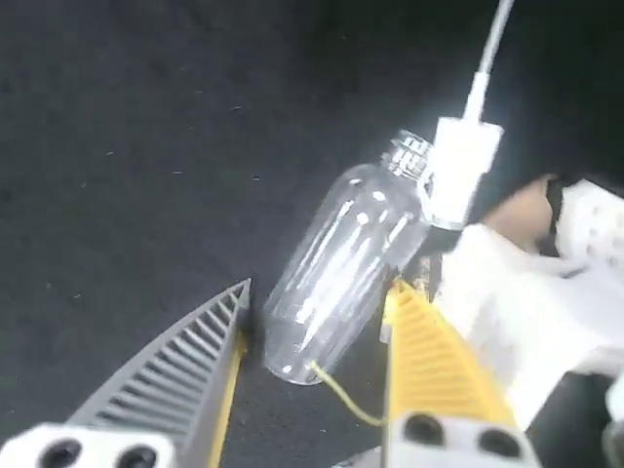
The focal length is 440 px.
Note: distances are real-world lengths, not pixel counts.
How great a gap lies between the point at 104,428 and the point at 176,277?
150mm

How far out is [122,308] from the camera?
236mm

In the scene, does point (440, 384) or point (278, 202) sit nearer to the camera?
point (440, 384)

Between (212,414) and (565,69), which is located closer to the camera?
(212,414)

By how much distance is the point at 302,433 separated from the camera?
0.831 feet

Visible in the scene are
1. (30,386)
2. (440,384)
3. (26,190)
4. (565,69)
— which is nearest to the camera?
(440,384)

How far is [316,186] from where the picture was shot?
0.646ft

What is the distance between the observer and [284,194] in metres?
0.200

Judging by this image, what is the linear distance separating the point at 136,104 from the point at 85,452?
0.159m

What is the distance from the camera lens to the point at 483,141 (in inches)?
6.35

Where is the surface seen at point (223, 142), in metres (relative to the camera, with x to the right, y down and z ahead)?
(-0.035, -0.038, 0.195)

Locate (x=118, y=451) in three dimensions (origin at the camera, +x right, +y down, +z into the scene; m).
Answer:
(-0.029, 0.035, 0.069)

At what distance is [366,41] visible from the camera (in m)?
0.173

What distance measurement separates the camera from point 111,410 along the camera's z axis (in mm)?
82

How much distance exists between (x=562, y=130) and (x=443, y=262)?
0.070 metres

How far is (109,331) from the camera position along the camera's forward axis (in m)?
0.244

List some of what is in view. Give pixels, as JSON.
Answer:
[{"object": "uncapped bottle", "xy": [341, 263]}]
